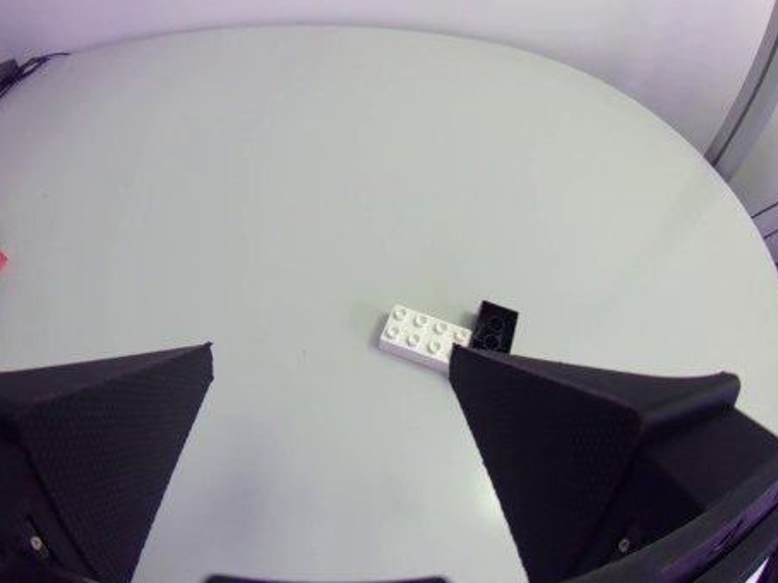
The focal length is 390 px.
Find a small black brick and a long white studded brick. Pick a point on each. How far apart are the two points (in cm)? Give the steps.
Small black brick: at (496, 324), depth ≈ 27.2 cm
Long white studded brick: at (424, 333), depth ≈ 27.3 cm
Difference in the image plane ≈ 5.6 cm
Depth difference = 27.3 − 27.2 = 0.1 cm
Distance = √(difference in the image plane² + depth difference²) = √(5.6² + 0.1²) = 5.6 cm
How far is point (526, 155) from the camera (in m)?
0.410
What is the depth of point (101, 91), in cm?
57.0
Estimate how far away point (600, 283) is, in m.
0.308
